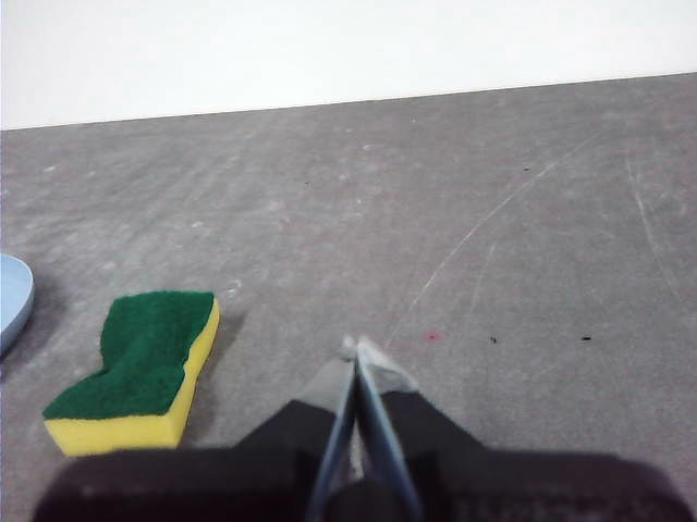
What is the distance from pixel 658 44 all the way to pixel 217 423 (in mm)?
740

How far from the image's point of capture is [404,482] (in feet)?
0.248

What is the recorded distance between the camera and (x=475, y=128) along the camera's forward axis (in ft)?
1.980

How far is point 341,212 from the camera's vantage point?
46.2 centimetres

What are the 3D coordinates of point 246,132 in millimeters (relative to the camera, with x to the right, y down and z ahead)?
(-157, -181, 699)

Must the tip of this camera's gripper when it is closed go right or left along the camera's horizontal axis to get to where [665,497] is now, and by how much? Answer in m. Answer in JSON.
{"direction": "right", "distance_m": 0.034}

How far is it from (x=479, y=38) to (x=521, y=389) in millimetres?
582

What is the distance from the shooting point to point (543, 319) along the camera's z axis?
310 mm

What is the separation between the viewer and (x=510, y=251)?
37.6 cm

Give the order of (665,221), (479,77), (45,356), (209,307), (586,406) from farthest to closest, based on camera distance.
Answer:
(479,77) > (665,221) > (45,356) > (209,307) > (586,406)

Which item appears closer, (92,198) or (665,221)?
(665,221)

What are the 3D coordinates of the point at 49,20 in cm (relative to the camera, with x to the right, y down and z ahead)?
(-47.1, -36.7, 75.0)

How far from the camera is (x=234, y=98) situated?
0.788m

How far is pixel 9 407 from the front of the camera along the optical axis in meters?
0.300

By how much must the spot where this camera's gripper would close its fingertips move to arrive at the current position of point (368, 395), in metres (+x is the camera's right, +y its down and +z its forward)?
(0.003, 0.003, -0.030)

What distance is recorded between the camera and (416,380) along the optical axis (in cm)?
28.1

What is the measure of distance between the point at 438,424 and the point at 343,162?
496 millimetres

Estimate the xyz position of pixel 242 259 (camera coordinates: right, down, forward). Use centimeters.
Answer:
(-9.7, 0.0, 41.2)

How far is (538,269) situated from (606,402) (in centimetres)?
12.0

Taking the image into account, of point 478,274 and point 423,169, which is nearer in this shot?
point 478,274

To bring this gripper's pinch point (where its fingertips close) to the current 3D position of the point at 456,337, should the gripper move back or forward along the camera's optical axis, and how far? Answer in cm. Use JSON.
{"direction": "forward", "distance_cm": 17.2}

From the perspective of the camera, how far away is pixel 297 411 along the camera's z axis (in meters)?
0.091

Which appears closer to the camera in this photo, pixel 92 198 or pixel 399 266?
pixel 399 266

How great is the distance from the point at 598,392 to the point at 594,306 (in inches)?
2.84

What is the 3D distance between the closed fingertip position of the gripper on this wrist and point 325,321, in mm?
202

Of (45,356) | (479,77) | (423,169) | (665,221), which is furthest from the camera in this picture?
(479,77)

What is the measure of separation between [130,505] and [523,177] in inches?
18.71
